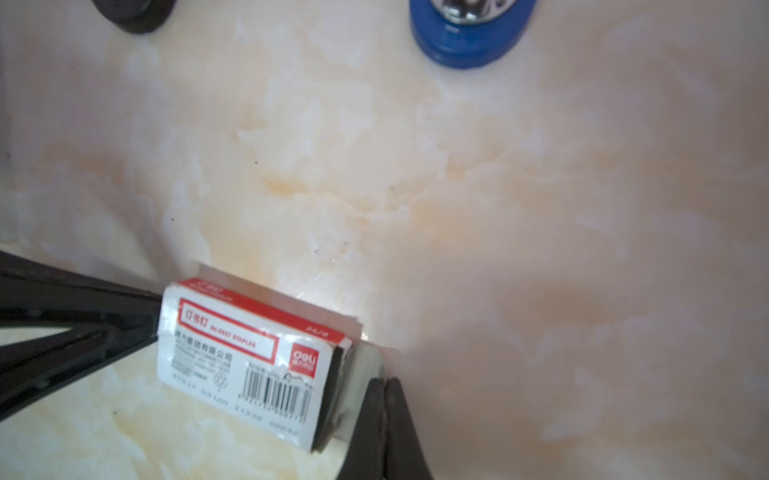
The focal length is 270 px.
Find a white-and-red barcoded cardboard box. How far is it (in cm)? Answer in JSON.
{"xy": [244, 355], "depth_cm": 9.7}
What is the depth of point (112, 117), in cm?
11.5
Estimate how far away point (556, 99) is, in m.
0.081
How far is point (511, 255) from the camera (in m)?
0.087
